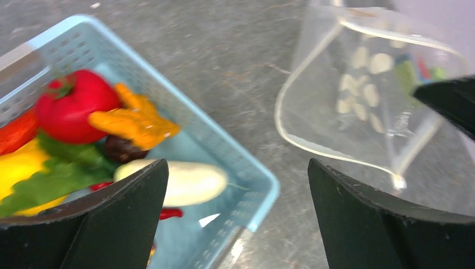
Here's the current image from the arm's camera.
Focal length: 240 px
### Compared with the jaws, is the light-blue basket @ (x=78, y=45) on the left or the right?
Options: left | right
left

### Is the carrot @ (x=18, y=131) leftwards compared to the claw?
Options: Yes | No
Yes

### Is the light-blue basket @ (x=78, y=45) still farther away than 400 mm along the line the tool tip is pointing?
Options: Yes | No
No

